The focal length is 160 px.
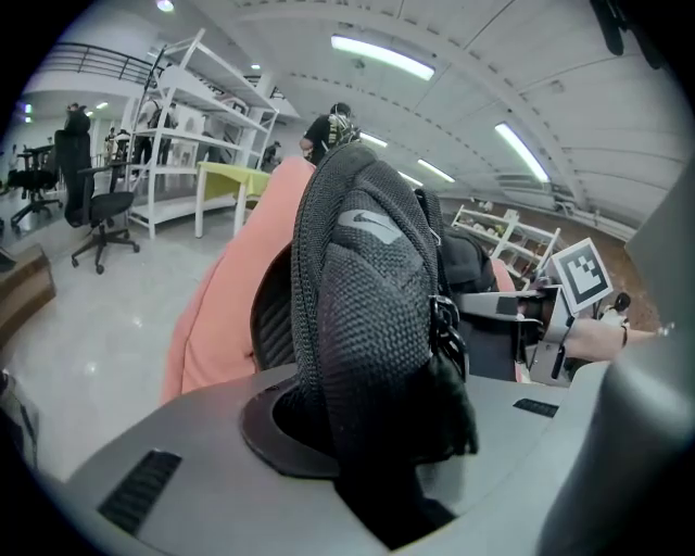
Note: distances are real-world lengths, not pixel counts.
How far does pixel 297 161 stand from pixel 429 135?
4410mm

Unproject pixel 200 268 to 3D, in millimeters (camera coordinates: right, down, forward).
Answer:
(-1247, -67, 1072)

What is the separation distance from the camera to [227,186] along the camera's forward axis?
4.885 feet

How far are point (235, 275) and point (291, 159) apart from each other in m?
0.214

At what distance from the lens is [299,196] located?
0.766ft

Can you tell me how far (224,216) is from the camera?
1.983 metres

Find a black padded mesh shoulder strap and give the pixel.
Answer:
(358, 273)

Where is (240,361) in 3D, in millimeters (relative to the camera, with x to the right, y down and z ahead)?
(-125, 95, 153)

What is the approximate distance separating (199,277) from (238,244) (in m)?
1.321

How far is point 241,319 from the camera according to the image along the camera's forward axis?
0.162 m

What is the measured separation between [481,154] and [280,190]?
4428 mm

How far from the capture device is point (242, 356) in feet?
0.510

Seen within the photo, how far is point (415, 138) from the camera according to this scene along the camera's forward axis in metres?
3.295

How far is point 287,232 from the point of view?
214 millimetres

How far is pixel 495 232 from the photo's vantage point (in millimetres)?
2971
